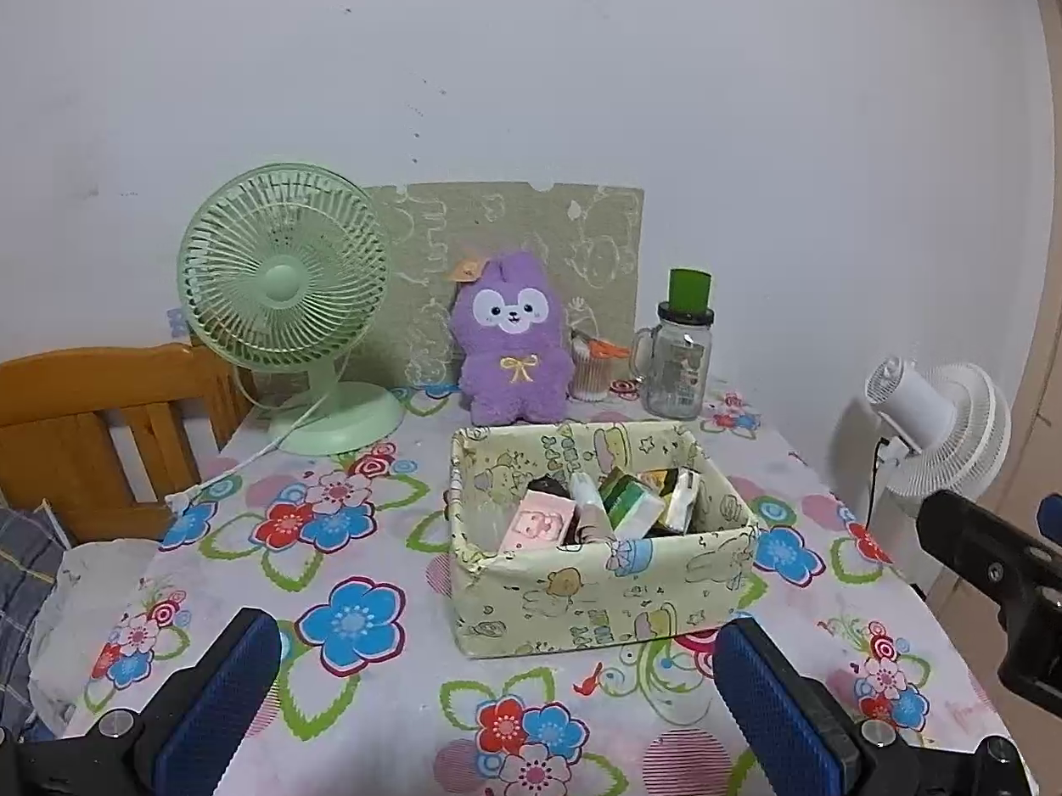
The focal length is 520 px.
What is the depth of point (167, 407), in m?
0.684
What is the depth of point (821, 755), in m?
0.061
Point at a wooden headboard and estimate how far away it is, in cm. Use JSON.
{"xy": [51, 447], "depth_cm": 68.6}
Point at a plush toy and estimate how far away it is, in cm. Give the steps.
Pixel: (508, 316)
Edge pixels: (463, 348), (562, 332)
Apparent size = sqrt((562 - 463)^2 + (348 - 332)^2) = 100 px
Real size ≈ 12.1 cm
Depth = focal length * real size / apparent size = 520 * 12.1 / 100 = 62.9 cm
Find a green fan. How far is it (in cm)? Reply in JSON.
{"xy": [282, 267], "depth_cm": 41.9}
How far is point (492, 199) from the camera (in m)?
0.612
